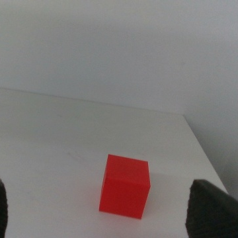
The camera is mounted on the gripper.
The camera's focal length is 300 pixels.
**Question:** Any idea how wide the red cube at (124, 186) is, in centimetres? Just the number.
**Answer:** 5.1

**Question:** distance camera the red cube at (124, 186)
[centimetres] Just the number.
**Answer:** 32.7

